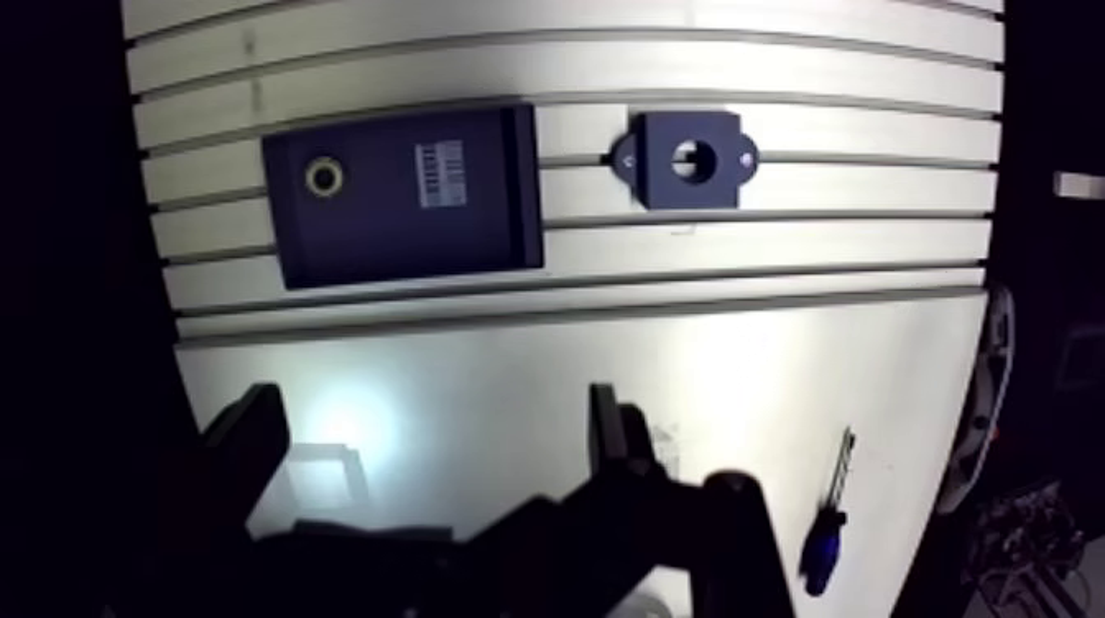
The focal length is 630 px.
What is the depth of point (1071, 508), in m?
1.802
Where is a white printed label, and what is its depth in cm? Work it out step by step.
Pixel: (439, 156)
Opposite edges: (438, 141), (443, 205)
Size in pixels = √((443 - 438)² + (205 - 141)²) = 64 px
Physical size ≈ 5.0 cm
Depth = focal length · physical size / size in pixels = 630 · 5.0 / 64 = 49.2 cm
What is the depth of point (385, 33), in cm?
43.2
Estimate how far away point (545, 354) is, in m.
0.529
